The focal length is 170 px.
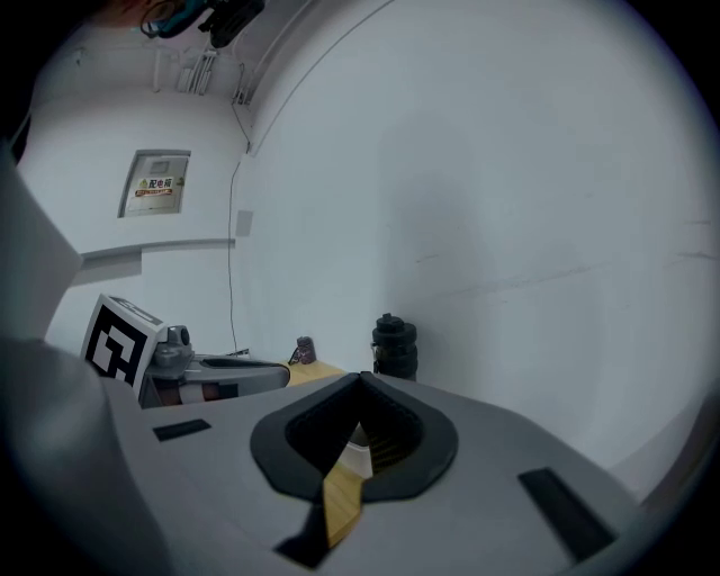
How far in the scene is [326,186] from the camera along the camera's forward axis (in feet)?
1.53

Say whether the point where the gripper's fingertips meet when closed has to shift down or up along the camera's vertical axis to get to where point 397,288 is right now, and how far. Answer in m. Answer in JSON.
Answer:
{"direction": "up", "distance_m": 0.052}

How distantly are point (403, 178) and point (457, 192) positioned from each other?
0.389 ft

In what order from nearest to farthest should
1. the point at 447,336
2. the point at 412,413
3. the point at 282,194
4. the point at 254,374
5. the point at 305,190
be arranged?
the point at 412,413, the point at 254,374, the point at 447,336, the point at 305,190, the point at 282,194

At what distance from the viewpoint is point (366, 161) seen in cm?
36.5

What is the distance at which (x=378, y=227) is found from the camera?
370mm

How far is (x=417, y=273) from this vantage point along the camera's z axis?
32.4 centimetres

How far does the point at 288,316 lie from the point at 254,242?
1.926 feet

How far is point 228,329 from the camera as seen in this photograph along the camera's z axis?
0.98 metres

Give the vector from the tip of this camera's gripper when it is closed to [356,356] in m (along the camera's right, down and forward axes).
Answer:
(-0.009, 0.143, 0.364)

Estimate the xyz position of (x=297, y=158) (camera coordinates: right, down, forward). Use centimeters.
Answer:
(-26.0, -53.0, 57.0)

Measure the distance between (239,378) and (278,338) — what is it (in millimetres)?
832

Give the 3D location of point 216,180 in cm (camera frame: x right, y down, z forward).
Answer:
(-107.3, -79.8, 90.5)

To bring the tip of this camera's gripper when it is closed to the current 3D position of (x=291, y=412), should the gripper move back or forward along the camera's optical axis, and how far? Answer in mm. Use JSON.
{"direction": "back", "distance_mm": 46}

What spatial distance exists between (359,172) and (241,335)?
1.24 m

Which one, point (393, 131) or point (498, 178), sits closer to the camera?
point (498, 178)

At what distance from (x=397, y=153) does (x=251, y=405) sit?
0.45m

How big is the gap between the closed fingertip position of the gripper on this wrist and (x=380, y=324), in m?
0.22

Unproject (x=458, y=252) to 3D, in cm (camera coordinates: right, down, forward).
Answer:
(16.8, -6.2, 26.8)

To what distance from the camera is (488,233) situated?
231 millimetres

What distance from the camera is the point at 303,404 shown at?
0.07m

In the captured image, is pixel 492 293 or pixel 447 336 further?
pixel 447 336

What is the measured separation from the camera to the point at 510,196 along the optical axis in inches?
7.76

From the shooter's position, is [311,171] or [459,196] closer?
[459,196]

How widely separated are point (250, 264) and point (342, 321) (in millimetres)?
947

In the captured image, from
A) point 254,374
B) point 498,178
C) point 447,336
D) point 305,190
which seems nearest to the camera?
point 254,374

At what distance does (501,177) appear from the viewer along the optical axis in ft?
0.65
